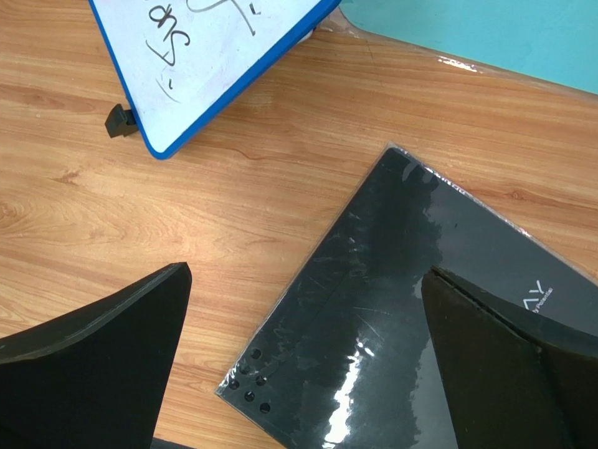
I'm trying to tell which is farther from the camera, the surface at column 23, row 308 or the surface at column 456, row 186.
surface at column 23, row 308

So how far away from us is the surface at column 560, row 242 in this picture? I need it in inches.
11.5

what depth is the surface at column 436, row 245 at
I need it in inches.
11.8

